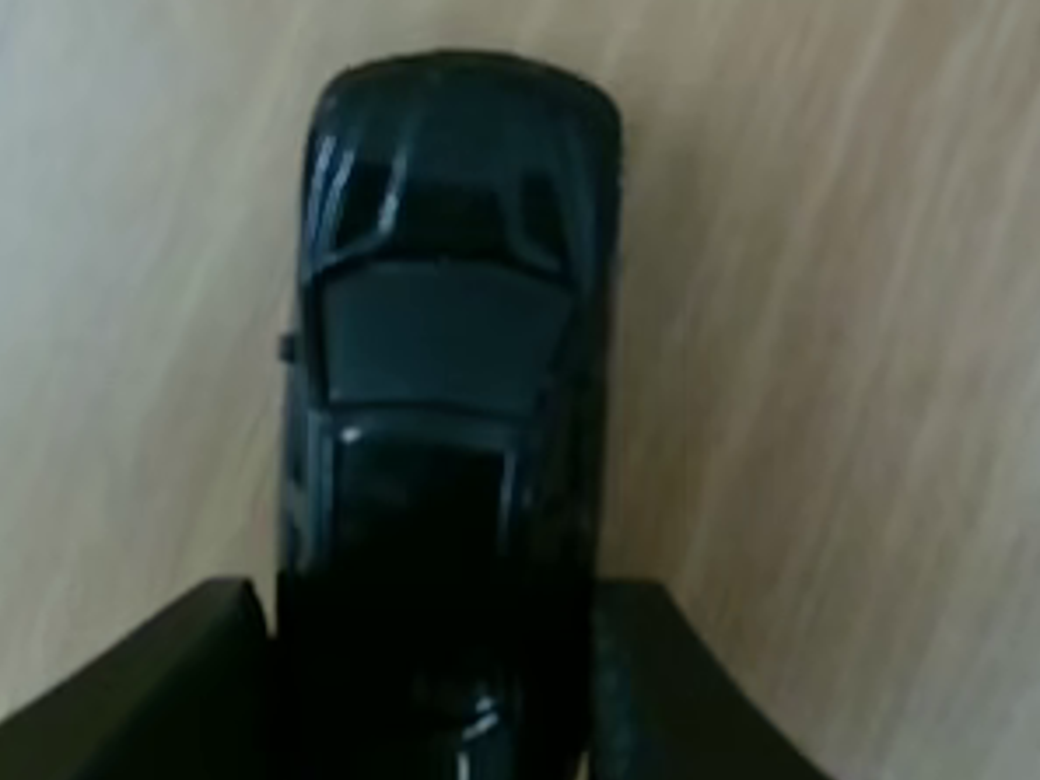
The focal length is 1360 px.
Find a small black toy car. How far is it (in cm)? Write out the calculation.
Location: (460, 176)
Edge pixels: (286, 444), (600, 463)
Apparent size = √((600 - 286)² + (463 - 444)²) = 315 px
True size ≈ 2.6 cm
Distance = focal length × true size / apparent size = 1360 × 2.6 / 315 = 11.2 cm
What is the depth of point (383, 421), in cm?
10.7
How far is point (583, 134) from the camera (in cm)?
11.0
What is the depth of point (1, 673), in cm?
13.6
